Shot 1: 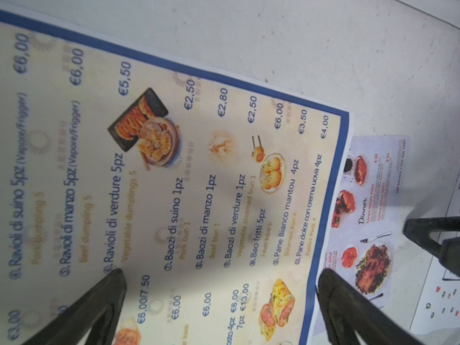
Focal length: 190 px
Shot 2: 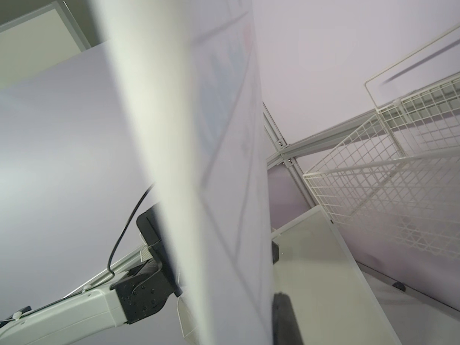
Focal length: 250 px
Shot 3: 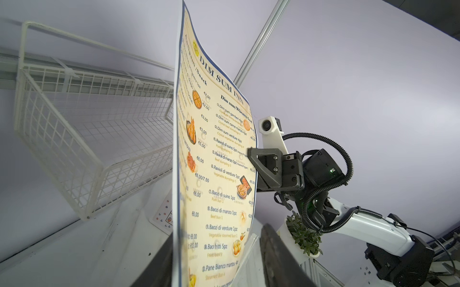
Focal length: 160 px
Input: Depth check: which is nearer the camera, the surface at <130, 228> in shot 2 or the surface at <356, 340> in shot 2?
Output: It's the surface at <356, 340> in shot 2.
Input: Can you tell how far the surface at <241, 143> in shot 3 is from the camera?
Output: 9.8 in or so.
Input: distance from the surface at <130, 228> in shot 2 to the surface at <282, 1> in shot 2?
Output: That's roughly 25.8 in.
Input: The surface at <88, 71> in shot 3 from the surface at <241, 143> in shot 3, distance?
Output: Roughly 9.3 in.
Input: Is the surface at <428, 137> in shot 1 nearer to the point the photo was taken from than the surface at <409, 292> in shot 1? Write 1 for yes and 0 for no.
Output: 1
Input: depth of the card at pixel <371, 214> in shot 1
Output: 6.1 in.
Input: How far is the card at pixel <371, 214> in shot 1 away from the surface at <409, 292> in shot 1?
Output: Best guess: 4.1 in.
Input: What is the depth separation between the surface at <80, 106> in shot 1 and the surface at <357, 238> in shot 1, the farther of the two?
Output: 2.9 in behind.
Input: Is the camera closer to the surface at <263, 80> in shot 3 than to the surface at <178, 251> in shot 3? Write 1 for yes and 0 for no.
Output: 0
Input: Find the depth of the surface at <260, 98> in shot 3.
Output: Close to 30.7 in.
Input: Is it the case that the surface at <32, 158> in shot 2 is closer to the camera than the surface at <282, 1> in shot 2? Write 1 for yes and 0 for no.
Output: 0
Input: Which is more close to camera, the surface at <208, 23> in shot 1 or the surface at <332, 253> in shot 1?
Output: The surface at <208, 23> in shot 1 is the nearer one.
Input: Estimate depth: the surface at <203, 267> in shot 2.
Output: That's 1.9 in.
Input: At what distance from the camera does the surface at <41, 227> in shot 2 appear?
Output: The surface at <41, 227> in shot 2 sits about 29.8 in away.
